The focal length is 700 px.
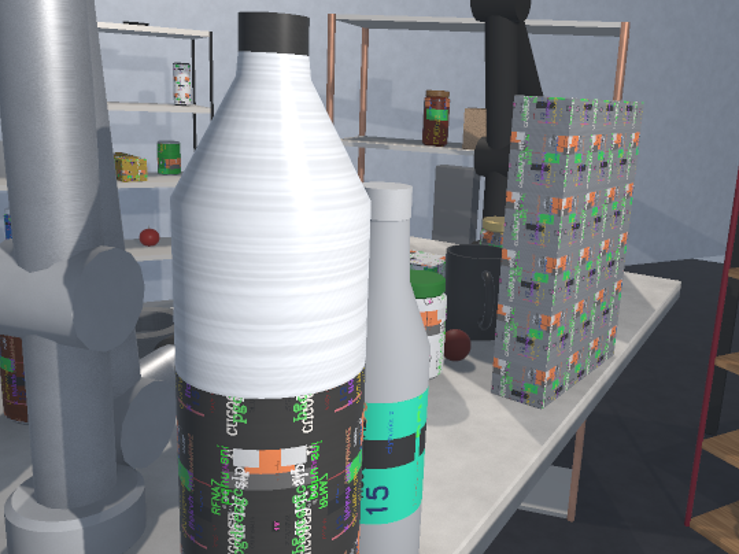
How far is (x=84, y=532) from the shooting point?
0.422 meters

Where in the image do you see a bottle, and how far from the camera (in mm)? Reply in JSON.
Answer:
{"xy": [392, 395], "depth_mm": 390}

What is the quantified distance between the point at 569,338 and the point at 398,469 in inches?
12.68

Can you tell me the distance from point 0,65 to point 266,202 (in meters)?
0.186

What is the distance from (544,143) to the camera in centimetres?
59.6

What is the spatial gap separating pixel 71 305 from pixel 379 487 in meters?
0.192

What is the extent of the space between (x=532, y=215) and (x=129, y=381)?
35.4 centimetres

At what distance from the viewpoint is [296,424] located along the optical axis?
0.306m

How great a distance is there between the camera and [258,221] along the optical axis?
280mm

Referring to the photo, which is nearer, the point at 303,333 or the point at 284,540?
the point at 303,333

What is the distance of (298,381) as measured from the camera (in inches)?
11.85

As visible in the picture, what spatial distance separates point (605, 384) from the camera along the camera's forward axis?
29.31 inches

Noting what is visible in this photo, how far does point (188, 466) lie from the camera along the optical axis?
32.4 centimetres

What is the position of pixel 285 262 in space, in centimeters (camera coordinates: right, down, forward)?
(-3.3, -0.6, 28.6)

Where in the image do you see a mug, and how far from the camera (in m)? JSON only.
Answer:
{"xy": [472, 290], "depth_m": 0.807}

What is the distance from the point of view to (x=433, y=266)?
1056mm

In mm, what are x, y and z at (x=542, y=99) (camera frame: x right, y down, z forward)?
(149, -152, 590)
